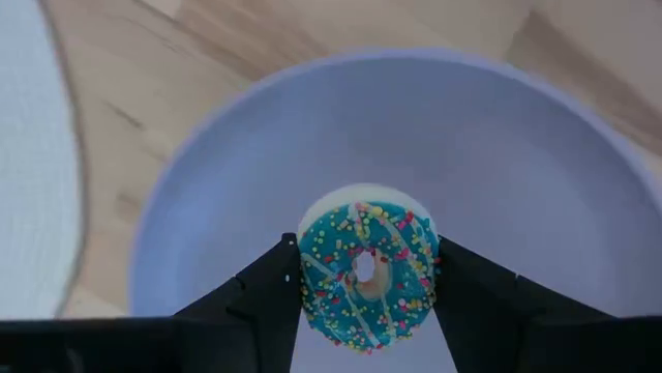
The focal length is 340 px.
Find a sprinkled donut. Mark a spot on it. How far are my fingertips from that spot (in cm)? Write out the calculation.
Where the fingertips would meet: at (362, 246), depth ≈ 10.9 cm
Sprinkled donut: at (366, 223), depth ≈ 8.6 cm
Ahead = object depth - fingertip depth = 8.6 - 10.9 = -2.3 cm
Right of the fingertips ≈ -0.1 cm
Down from the fingertips ≈ -1.0 cm
Total distance = √(ahead² + right² + down²) = √((-2.3)² + (-0.1)² + (-1.0)²) = 2.5 cm
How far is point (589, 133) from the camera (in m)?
0.104
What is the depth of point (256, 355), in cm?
6.0
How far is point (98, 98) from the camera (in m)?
0.141
